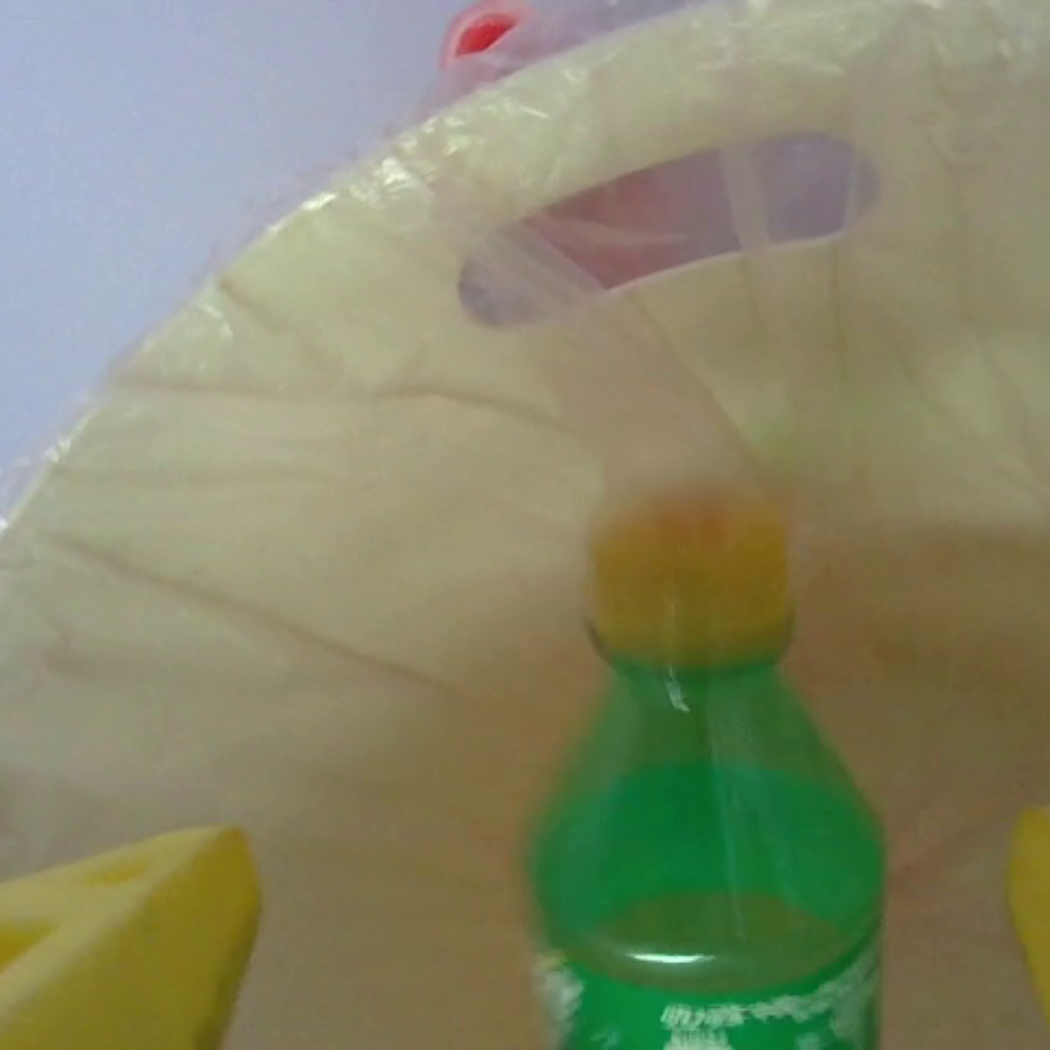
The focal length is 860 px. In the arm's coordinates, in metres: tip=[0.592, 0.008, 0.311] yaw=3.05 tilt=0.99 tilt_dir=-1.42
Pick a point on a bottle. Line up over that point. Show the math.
Bottle: pixel (707, 862)
Where the gripper would land: (743, 903)
Gap right in the image ≈ -0.006 m
Gap up in the image ≈ 0.006 m
Image right, in the arm's axes = (cos(yaw), sin(yaw)) = (cos(3.05), sin(3.05)) = (-0.996, 0.091)
Image up, in the arm's axes = (-sin(yaw), cos(yaw)) = (-0.091, -0.996)
Move = gap right × image right + gap up × image up = -0.006 × (-0.996, 0.091) + 0.006 × (-0.091, -0.996) = (0.005, -0.007) m
Target = tip + move = (0.592, 0.008) + (0.005, -0.007) = (0.597, 0.001) m
Distance to move = √(0.005² + (-0.007)²) = 0.009 m
Lined up to begin with (within 0.02 m)? 0.009 < 0.02, so yes
